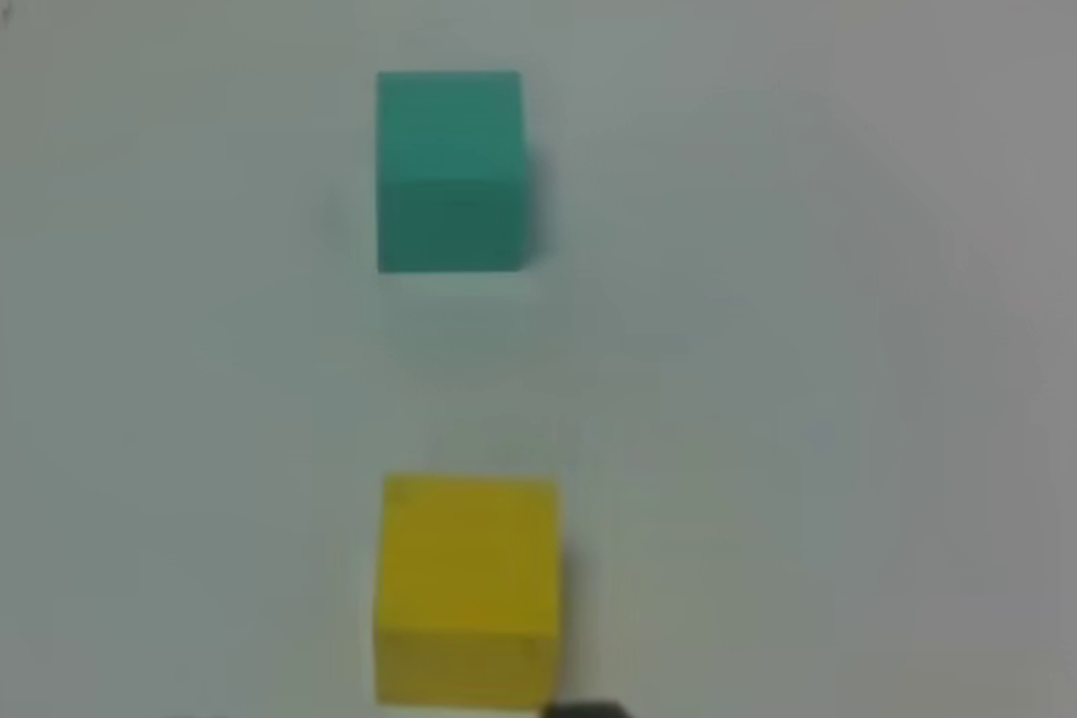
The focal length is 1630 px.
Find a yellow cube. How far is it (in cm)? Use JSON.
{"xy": [466, 591], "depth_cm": 34.2}
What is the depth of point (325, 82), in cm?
48.2
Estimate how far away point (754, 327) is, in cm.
41.9
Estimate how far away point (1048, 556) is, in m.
0.375
